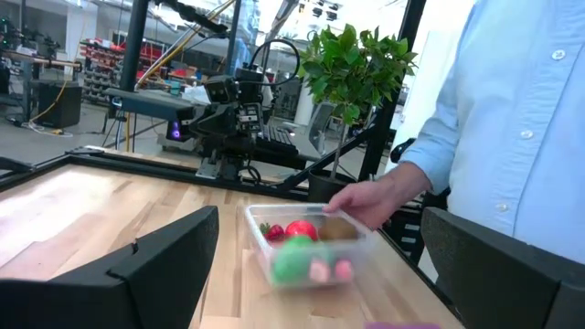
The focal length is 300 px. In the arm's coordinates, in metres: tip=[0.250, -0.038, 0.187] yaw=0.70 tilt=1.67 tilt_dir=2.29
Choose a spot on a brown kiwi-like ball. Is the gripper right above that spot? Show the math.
Brown kiwi-like ball: at (335, 229)
Spot straight below the gripper: below the picture
Offset right in the picture ≈ 0.093 m
Offset up in the picture ≈ 0.343 m
Picture right, in the arm's axes = (cos(yaw), sin(yaw)) = (cos(0.70), sin(0.70)) = (0.765, 0.644)
Picture up, in the arm's axes = (-sin(yaw), cos(yaw)) = (-0.644, 0.765)
Move = offset right · picture right + offset up · picture up = 0.093 · (0.765, 0.644) + 0.343 · (-0.644, 0.765) = (-0.150, 0.322) m
Target = tip + move = (0.250, -0.038) + (-0.150, 0.322) = (0.100, 0.284) m
Length of the move = √((-0.150)² + 0.322²) = 0.355 m
Lined up (within 0.02 m)? 0.355 ≥ 0.02, so no
